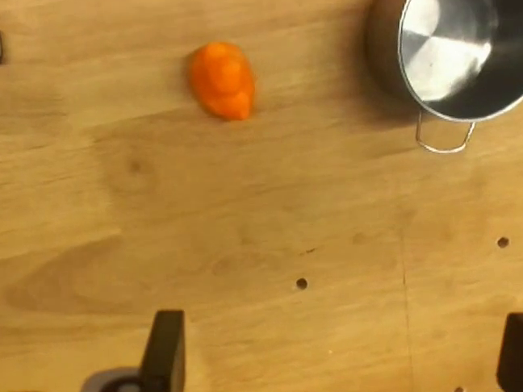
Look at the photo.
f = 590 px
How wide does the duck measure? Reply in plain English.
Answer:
Close to 1.7 inches.
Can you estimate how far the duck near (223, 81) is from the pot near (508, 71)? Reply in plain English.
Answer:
~7.1 inches
